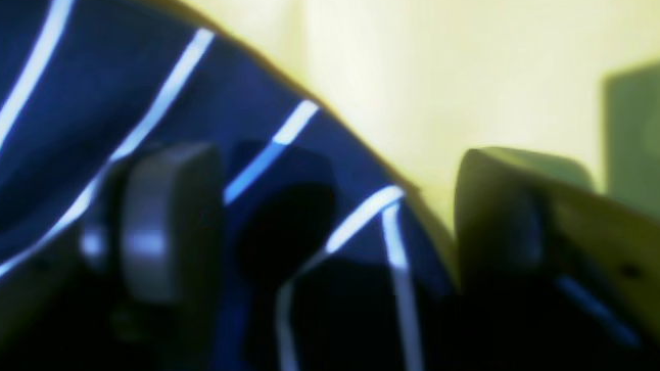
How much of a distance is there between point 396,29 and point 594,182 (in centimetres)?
5.1

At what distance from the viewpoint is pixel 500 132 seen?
11.4 centimetres

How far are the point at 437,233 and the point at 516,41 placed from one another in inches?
1.67

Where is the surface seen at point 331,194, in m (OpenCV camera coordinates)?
(0.000, 0.002, 0.109)

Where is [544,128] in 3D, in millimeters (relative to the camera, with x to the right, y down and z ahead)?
(43, -11, 112)

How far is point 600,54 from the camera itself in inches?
4.29

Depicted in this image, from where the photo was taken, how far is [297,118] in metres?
0.11

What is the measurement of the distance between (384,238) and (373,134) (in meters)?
0.02

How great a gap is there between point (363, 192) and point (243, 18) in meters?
0.05

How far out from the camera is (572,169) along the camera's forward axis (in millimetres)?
111

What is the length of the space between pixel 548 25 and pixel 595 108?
0.74 inches

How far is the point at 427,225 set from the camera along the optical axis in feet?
0.34

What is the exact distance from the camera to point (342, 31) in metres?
0.12

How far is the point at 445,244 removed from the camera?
105 millimetres

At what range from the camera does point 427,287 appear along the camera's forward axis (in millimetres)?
104

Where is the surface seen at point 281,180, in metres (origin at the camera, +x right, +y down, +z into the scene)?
(-0.010, -0.001, 0.111)

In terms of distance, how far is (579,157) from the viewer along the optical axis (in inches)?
4.35
